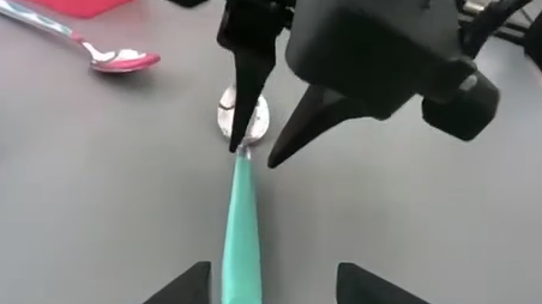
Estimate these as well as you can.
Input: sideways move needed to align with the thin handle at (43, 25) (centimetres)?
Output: Should be 17.1 centimetres to the left.
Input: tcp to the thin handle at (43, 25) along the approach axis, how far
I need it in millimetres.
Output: About 248 millimetres, forward only.
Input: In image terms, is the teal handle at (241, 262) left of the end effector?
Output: Yes.
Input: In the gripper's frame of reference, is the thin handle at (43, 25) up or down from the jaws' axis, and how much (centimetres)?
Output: The TCP, moving up or down in the gripper's own frame to center on the thin handle at (43, 25), needs to go 9.0 centimetres up.
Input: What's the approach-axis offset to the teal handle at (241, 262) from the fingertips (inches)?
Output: It's 2.8 inches.
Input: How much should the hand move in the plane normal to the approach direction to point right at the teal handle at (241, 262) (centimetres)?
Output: The gripper should go 1.0 centimetres to the left and 3.2 centimetres down.
